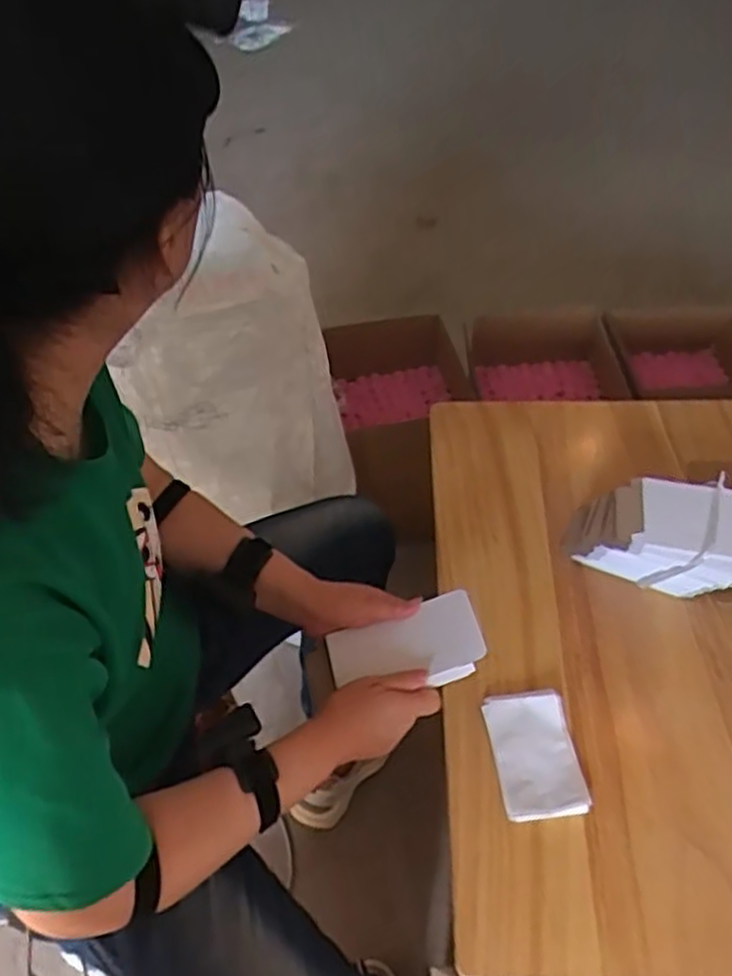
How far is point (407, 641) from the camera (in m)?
0.769
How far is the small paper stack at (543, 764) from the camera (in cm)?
81.7
